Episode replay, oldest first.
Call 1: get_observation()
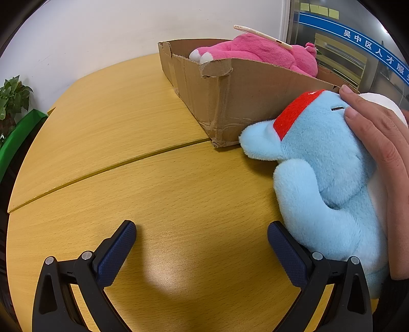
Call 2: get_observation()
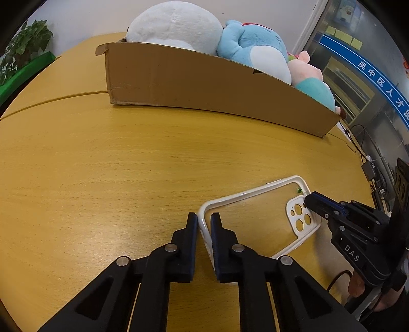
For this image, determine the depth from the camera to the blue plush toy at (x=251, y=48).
18.9 centimetres.
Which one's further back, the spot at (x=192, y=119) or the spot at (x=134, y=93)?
The spot at (x=192, y=119).
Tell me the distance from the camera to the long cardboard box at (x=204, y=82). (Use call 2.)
15.8 centimetres.
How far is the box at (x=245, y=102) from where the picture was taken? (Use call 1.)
12.0 centimetres.
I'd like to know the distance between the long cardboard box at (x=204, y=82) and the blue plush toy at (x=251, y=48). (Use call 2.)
13.1 centimetres.
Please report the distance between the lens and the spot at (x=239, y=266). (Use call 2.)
7.0 centimetres.
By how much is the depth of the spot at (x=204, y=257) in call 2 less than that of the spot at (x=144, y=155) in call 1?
3.1 centimetres.
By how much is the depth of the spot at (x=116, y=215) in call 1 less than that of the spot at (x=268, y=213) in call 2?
4.7 centimetres.
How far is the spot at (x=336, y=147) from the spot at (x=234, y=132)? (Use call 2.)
36.6 centimetres.
